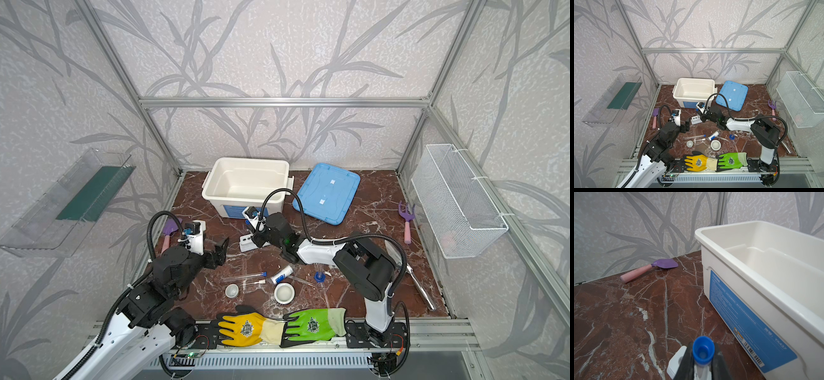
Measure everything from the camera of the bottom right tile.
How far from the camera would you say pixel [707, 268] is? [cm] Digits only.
24.4
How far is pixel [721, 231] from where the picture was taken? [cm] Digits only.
26.1
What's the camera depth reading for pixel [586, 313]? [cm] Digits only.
28.1
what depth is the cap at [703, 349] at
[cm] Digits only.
7.8
